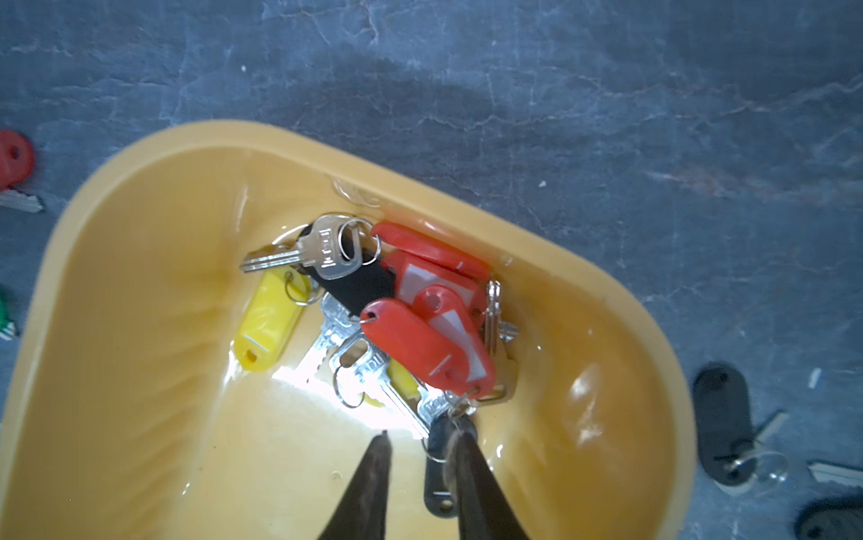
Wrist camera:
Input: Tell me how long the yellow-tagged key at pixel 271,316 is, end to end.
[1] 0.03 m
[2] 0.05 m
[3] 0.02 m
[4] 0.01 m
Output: 2
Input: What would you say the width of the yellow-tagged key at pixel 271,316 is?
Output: 0.02 m
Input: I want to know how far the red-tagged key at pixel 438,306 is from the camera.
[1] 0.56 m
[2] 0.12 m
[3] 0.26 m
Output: 2
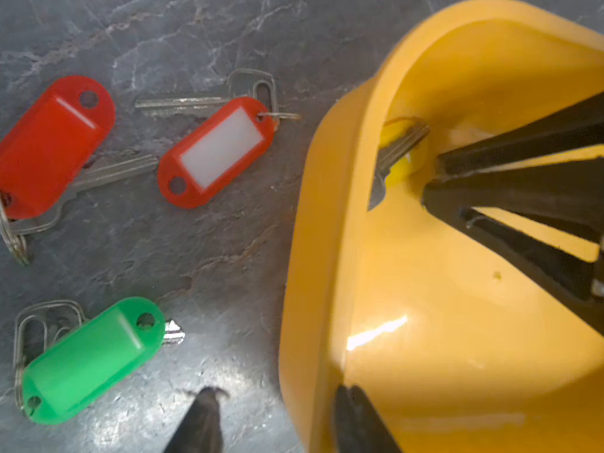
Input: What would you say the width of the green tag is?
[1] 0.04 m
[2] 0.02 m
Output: 2
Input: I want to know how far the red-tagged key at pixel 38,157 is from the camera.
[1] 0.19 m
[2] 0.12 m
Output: 2
